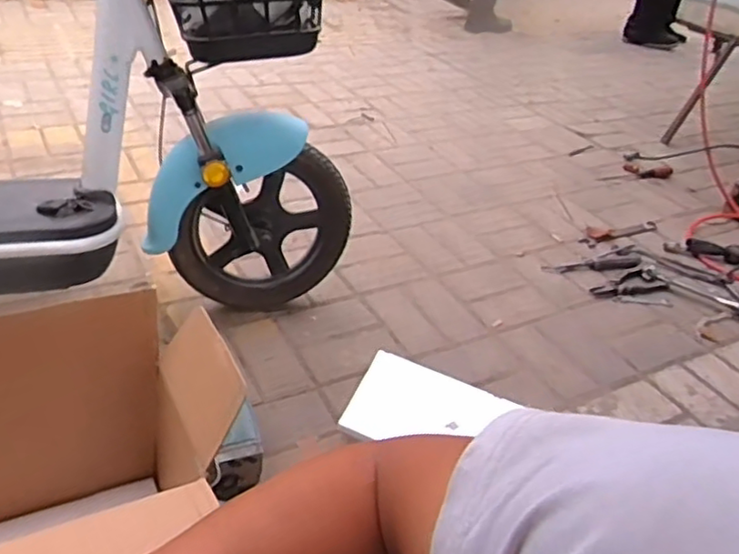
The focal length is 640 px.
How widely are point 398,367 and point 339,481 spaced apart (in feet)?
2.163

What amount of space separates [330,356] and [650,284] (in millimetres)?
789

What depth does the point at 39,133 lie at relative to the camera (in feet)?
5.515

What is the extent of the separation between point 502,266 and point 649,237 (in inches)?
15.93

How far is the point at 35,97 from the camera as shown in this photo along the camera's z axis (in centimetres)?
185.0

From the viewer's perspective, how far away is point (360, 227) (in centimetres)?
156.2

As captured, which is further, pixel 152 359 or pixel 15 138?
pixel 15 138

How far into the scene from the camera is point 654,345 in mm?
1338

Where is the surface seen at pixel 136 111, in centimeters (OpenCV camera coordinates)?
(-72.1, -51.1, 187.5)

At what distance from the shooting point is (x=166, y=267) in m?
1.264

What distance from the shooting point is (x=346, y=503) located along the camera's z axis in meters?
0.367

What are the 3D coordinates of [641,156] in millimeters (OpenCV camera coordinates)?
(816, -371, 2029)

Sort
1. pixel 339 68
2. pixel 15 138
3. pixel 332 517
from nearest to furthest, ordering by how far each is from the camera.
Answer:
pixel 332 517
pixel 15 138
pixel 339 68

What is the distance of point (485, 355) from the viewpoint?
4.095 ft

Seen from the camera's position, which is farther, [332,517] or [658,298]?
[658,298]

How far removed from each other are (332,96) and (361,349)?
48.71 inches

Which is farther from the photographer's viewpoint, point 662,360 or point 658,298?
point 658,298

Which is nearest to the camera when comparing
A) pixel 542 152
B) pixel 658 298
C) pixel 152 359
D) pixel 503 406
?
pixel 152 359

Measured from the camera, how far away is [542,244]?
5.226 ft

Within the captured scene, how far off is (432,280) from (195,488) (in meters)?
0.897

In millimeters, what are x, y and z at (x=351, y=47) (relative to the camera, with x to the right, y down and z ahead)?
(-79, -956, 2609)

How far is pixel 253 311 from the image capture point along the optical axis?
4.033 ft

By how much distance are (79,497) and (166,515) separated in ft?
0.958
